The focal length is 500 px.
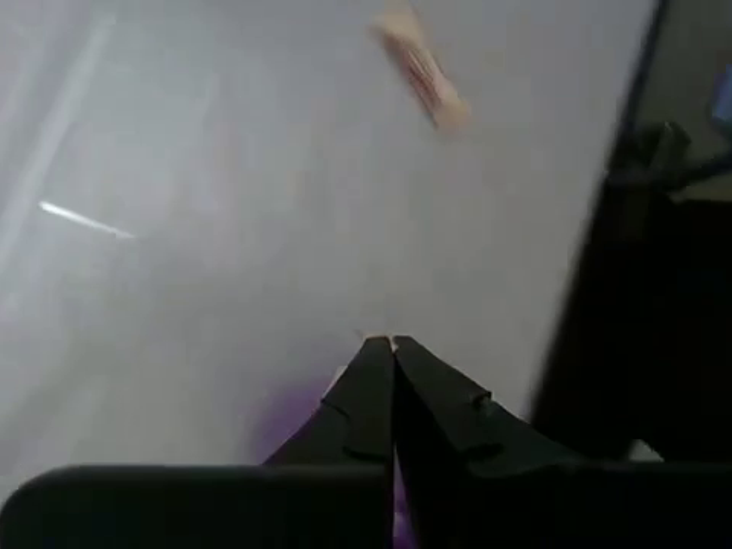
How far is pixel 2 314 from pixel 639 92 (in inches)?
19.01

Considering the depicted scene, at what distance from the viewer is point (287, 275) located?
0.971 feet

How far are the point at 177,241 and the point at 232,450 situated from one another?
12.5 cm

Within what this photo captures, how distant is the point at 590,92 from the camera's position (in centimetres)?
39.9

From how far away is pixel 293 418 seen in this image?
0.984ft

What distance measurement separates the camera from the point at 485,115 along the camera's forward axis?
356mm

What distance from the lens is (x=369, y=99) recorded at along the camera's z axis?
0.316 meters

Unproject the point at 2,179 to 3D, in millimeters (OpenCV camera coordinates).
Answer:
(-178, -47, 231)

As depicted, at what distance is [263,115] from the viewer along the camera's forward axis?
28.7 cm

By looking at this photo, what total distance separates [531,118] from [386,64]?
0.123 metres

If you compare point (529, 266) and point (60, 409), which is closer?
point (60, 409)

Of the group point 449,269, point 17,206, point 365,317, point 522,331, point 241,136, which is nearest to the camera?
point 17,206

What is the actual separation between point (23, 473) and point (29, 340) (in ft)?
0.221

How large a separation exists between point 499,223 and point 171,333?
23.6cm

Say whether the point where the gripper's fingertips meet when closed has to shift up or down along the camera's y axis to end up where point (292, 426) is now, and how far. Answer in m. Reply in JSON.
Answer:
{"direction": "down", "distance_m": 0.073}

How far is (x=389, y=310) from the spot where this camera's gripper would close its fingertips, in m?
0.218

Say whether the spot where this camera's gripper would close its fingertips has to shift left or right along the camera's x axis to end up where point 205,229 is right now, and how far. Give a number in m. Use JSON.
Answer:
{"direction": "left", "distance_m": 0.095}

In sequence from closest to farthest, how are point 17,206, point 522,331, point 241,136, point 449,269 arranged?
point 17,206, point 241,136, point 449,269, point 522,331

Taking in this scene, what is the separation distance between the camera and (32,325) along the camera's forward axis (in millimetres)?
238

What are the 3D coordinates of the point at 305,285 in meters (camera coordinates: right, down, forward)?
(-0.037, 0.007, 0.301)

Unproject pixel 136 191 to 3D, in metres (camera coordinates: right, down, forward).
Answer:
(-0.123, -0.044, 0.258)

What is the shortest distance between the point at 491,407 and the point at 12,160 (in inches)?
10.27

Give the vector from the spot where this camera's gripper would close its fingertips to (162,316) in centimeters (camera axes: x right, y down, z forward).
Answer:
(-11.6, 0.3, 15.6)

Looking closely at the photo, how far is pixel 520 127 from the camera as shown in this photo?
1.213 feet

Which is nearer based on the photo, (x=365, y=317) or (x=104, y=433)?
(x=104, y=433)

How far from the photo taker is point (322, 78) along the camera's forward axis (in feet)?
0.993

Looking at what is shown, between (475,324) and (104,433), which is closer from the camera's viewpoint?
(104,433)
